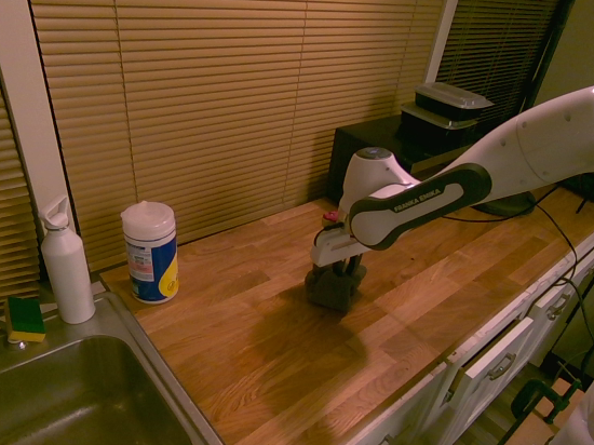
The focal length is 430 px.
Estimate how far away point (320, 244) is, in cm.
91.0
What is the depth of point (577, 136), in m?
0.538
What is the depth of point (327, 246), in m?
0.910
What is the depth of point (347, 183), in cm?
85.9
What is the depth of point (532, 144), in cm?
57.5
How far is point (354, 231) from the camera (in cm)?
77.5
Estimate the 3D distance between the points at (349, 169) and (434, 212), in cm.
22.4
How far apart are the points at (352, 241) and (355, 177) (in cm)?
16.8
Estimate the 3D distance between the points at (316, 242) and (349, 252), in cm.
9.5
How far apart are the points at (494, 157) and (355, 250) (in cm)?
40.0
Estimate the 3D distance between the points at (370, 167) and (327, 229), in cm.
15.9
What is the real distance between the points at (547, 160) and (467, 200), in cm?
11.1
